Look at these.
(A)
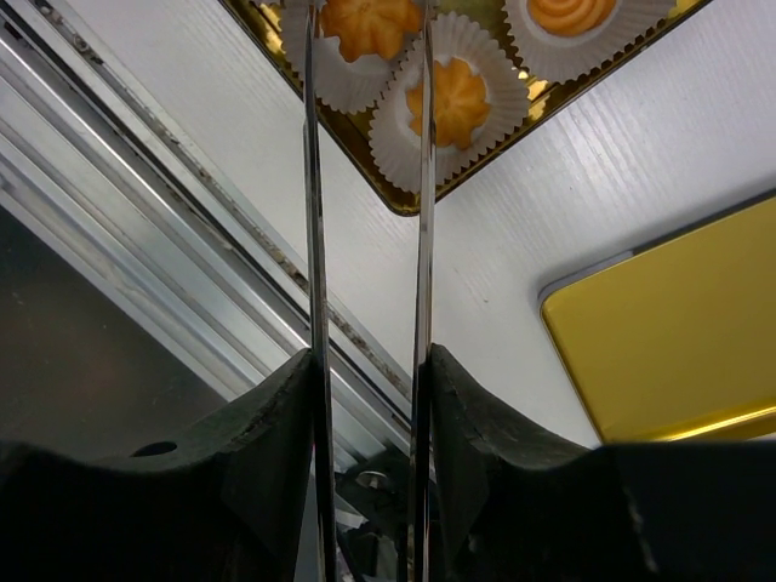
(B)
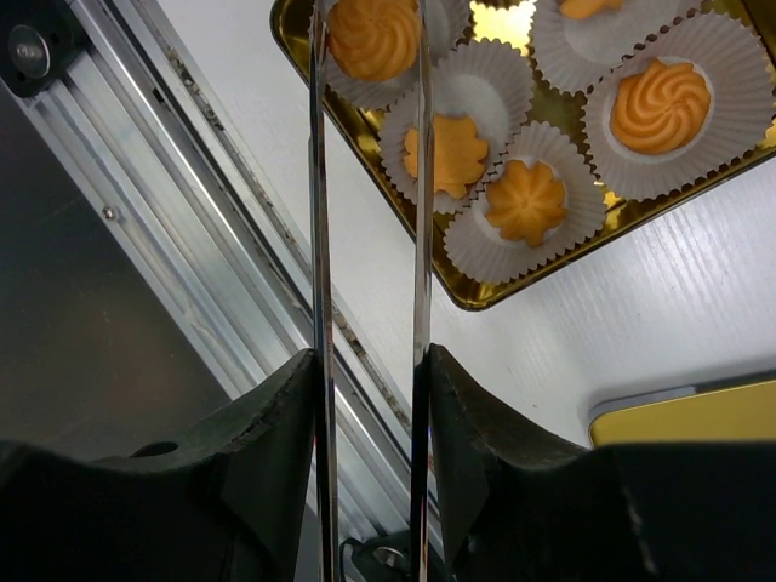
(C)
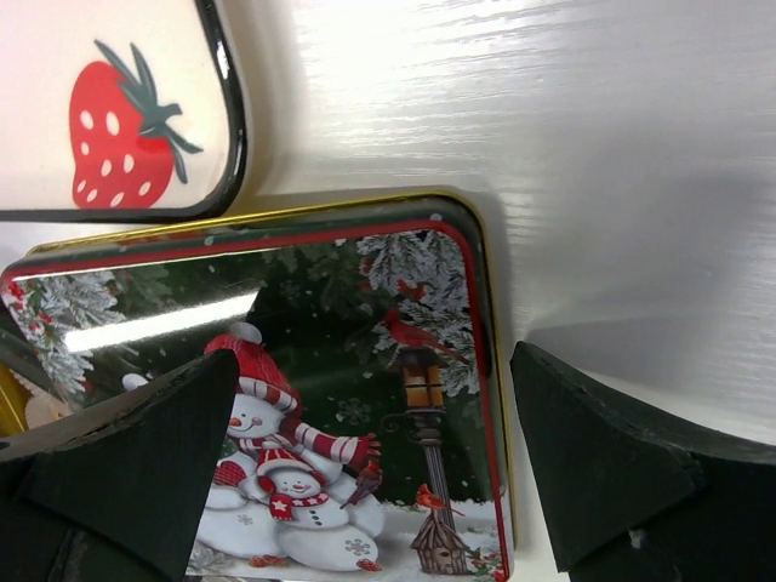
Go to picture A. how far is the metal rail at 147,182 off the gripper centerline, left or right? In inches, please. Approximately 5.6 in left.
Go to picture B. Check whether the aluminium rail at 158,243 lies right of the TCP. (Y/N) N
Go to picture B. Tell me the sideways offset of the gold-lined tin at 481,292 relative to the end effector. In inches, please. Roughly 2.1 in right for the gold-lined tin at 481,292.
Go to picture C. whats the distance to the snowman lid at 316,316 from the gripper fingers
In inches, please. 0.9 in in a straight line.
